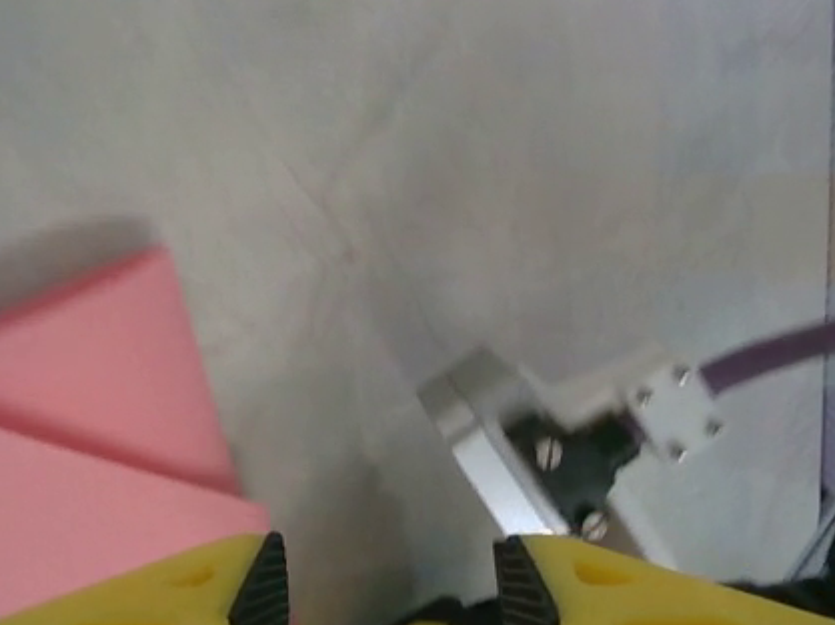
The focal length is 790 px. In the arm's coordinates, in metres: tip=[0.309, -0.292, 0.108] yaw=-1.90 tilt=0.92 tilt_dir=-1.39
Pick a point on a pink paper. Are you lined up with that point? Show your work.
Pink paper: at (89, 369)
Going straight down, the gripper lands at: (40, 445)
Error right in the picture ≈ 0.010 m
Error up in the picture ≈ 0.014 m
Picture right, in the arm's axes = (cos(yaw), sin(yaw)) = (cos(-1.90), sin(-1.90)) = (-0.323, -0.946)
Picture up, in the arm's axes = (-sin(yaw), cos(yaw)) = (0.946, -0.323)
Move = error right × picture right + error up × picture up = 0.010 × (-0.323, -0.946) + 0.014 × (0.946, -0.323) = (0.010, -0.014) m
Target = tip + move = (0.309, -0.292) + (0.010, -0.014) = (0.319, -0.306) m
Distance to move = √(0.010² + (-0.014)²) = 0.017 m
Lined up (within 0.02 m)? 0.017 < 0.02, so yes
